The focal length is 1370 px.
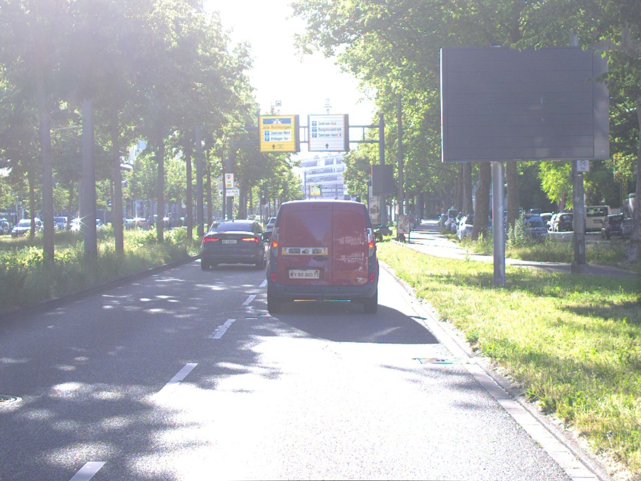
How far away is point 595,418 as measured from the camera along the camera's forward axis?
9.72 m

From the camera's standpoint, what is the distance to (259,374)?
44.3ft

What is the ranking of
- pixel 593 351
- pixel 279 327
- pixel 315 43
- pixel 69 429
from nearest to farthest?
1. pixel 69 429
2. pixel 593 351
3. pixel 279 327
4. pixel 315 43

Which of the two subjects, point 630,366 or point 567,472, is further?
point 630,366

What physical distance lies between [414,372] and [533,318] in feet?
15.8

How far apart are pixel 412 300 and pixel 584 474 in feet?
54.6

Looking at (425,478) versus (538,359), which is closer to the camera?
(425,478)

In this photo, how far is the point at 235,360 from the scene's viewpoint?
1502 cm

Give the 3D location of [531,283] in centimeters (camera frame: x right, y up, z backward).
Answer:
(409, -82, -2657)

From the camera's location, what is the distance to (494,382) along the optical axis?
43.2 feet

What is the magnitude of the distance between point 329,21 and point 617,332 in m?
32.0

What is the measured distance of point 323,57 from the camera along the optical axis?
4392 cm

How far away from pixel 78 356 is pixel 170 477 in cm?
725

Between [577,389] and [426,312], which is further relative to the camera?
[426,312]

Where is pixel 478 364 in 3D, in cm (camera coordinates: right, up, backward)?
(171, -133, -1485)

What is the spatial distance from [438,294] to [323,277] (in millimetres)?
4419

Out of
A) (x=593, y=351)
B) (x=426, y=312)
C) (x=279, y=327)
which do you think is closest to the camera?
(x=593, y=351)

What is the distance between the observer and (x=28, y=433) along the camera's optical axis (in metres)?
9.77

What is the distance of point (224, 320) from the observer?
66.5 feet

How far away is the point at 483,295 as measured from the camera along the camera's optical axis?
2363 cm

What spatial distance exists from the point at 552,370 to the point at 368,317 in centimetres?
803

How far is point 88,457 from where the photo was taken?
874cm

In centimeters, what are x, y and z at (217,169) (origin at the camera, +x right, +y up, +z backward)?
(-515, 354, -6890)
